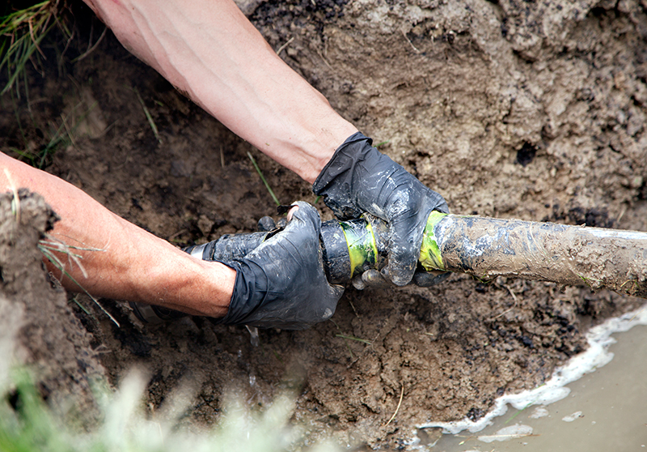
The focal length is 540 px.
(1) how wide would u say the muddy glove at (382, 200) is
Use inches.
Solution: The breadth of the muddy glove at (382, 200) is about 3.6 in.
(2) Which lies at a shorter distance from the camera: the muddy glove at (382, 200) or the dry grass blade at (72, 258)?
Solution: Of the muddy glove at (382, 200) and the dry grass blade at (72, 258), the one in front from the camera's view is the dry grass blade.
